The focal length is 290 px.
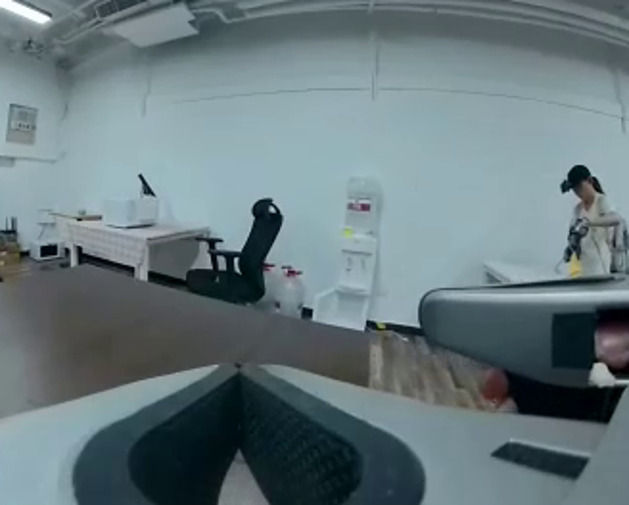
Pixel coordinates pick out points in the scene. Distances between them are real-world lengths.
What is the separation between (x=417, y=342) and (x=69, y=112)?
5.14 m

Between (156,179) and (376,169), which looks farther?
(156,179)

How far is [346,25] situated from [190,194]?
7.459 feet

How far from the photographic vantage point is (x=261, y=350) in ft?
2.27

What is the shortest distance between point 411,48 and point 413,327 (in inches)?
95.52

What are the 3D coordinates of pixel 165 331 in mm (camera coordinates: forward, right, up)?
(684, -377, -216)

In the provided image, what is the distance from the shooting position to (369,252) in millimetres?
2360

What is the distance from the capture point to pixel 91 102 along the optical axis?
2817 mm

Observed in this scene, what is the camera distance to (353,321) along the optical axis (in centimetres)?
250.5

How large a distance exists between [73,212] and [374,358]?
13.372 ft

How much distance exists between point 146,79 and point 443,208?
3436 millimetres

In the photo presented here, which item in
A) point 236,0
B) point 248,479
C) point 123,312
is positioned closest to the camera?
point 248,479

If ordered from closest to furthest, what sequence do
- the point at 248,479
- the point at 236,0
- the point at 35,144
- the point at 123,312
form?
the point at 248,479
the point at 123,312
the point at 236,0
the point at 35,144

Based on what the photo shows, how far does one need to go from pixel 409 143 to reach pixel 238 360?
7.609 feet

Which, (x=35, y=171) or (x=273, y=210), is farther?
(x=35, y=171)

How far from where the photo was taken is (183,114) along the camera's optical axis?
104.43 inches

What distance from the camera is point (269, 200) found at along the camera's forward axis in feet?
7.31

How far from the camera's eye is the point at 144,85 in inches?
105.07

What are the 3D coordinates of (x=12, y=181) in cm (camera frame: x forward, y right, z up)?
(242.5, -391.0, 87.5)

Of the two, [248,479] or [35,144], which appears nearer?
[248,479]

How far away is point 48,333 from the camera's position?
0.52 metres

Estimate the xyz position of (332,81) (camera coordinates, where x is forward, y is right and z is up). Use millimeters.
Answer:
(2397, 225, 1514)

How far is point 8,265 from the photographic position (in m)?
2.33
